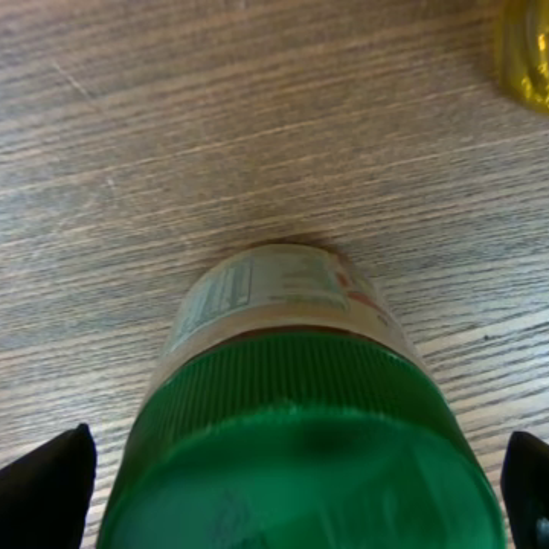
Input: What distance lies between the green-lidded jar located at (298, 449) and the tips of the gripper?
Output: 26 mm
